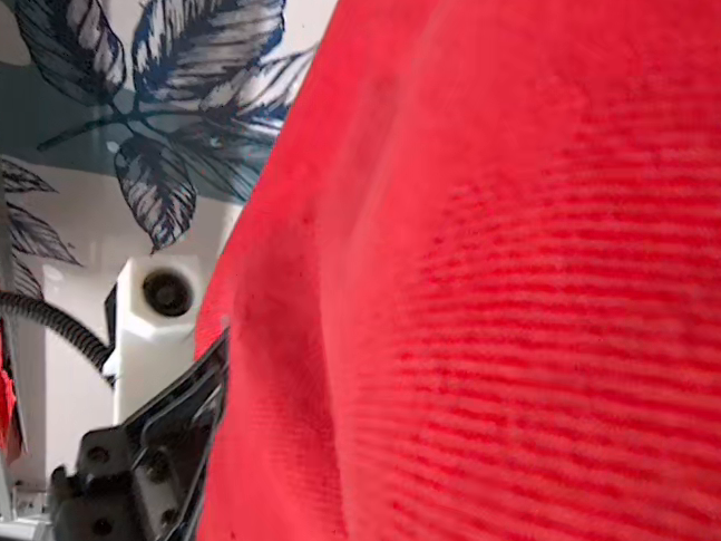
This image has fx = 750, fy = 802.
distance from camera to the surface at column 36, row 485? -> 100.5 cm
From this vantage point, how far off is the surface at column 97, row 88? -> 58.4 cm
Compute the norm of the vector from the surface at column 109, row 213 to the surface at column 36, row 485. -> 47.4 cm
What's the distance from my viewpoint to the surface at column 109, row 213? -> 67.8 cm
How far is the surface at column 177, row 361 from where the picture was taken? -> 33.4 cm
